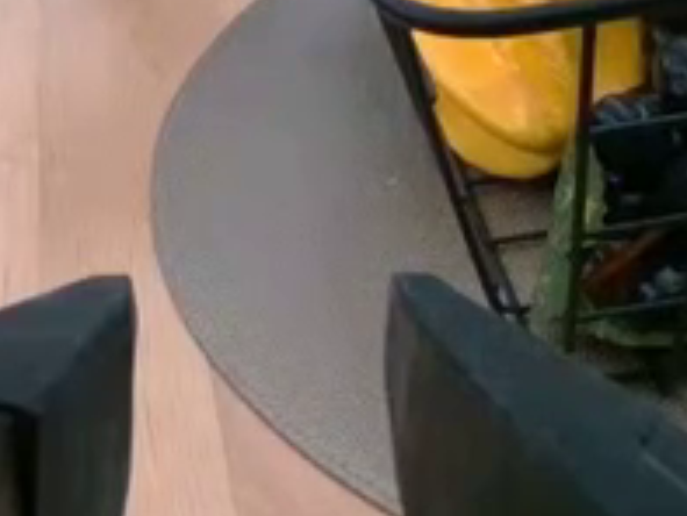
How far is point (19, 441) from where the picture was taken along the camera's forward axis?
0.061m

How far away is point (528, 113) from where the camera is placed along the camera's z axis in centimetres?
33.3

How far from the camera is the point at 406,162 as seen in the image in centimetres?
37.2

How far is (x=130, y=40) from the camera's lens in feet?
1.474

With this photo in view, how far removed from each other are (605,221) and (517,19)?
0.304 feet

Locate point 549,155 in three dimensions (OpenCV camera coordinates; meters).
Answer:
(0.057, -0.030, 0.339)

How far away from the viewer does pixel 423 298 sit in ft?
0.332

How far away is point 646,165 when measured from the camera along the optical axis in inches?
11.40

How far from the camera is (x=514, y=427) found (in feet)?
0.255

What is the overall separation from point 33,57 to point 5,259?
13.0 centimetres

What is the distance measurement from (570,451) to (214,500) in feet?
0.710

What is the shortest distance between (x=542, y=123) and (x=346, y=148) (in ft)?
0.235

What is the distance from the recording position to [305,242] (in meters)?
0.348

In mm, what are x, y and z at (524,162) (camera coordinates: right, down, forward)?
(51, -29, 343)

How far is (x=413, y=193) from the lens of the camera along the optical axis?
0.361m

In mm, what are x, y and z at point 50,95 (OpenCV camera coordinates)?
(-115, -63, 422)

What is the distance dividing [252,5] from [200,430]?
0.721 ft
